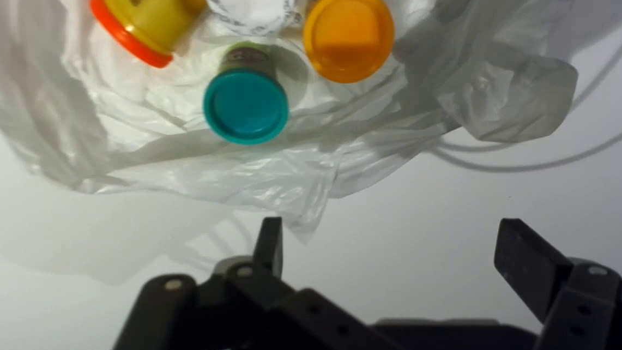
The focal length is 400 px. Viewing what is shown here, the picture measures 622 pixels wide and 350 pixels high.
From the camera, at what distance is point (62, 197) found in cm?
33.9

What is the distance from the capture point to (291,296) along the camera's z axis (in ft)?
0.32

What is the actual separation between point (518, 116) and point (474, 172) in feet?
0.47

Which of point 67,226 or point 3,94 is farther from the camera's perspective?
point 67,226

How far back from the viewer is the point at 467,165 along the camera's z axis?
0.35 metres

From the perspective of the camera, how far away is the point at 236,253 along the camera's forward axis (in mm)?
399

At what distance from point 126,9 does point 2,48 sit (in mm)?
67

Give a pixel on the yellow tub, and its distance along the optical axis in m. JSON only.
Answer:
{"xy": [155, 8], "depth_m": 0.214}

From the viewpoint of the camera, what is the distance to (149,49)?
0.22 metres

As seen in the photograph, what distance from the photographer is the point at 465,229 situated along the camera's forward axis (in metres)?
0.41

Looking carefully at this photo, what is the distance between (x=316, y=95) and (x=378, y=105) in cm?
4.5

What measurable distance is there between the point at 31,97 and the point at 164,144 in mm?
85

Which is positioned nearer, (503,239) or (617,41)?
(503,239)

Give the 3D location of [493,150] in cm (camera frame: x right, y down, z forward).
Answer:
(15.8, -2.2, 34.6)

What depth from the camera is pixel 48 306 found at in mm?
423

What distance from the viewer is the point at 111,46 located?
0.26 metres

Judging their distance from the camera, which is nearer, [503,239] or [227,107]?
[503,239]

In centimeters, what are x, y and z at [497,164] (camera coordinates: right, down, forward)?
(16.7, -1.0, 35.6)
